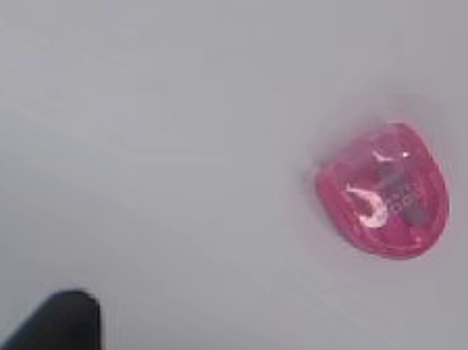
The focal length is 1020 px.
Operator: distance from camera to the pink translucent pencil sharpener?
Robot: Roughly 32.5 cm.
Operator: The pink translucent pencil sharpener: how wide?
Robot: Roughly 3.8 cm.
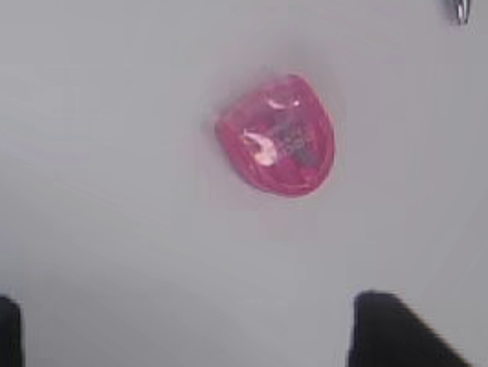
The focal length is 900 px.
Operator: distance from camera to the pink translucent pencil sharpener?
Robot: Roughly 31.9 cm.
